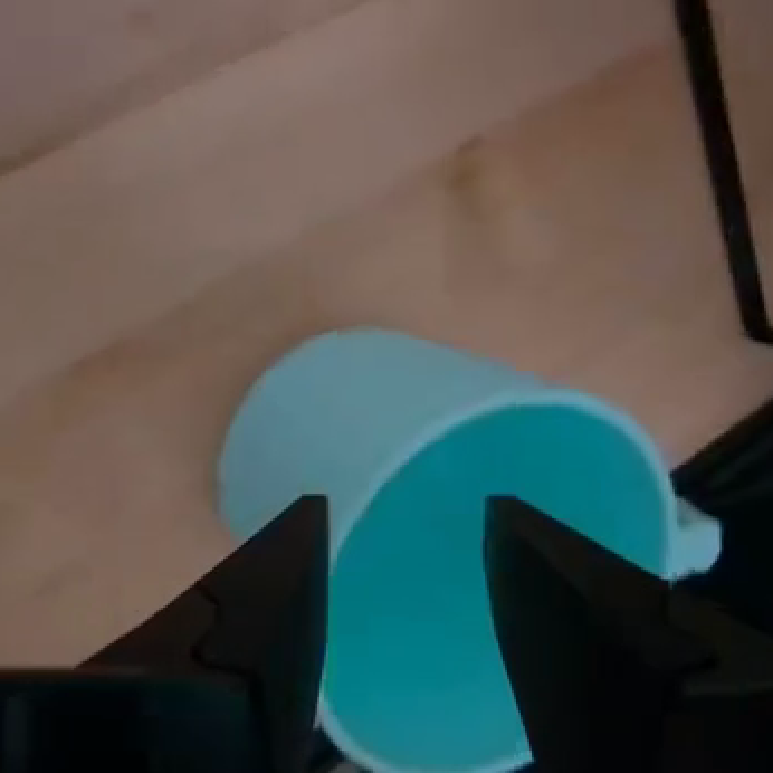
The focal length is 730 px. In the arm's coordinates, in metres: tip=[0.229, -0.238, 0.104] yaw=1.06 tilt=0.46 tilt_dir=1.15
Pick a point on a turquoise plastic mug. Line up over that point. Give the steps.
Turquoise plastic mug: pixel (389, 423)
Going straight down, the gripper lands at: (304, 451)
Error right in the picture ~ 0.013 m
Error up in the picture ~ 0.007 m
Picture right, in the arm's axes = (cos(yaw), sin(yaw)) = (cos(1.06), sin(1.06)) = (0.489, 0.872)
Picture up, in the arm's axes = (-sin(yaw), cos(yaw)) = (-0.872, 0.489)
Move = error right * picture right + error up * picture up = 0.013 * (0.489, 0.872) + 0.007 * (-0.872, 0.489) = (0.000, 0.015) m
Target = tip + move = (0.229, -0.238) + (0.000, 0.015) = (0.229, -0.223) m
Distance to move = sqrt(0.000**2 + 0.015**2) = 0.015 m
Lined up already (within 0.02 m)? 0.015 < 0.02, so yes
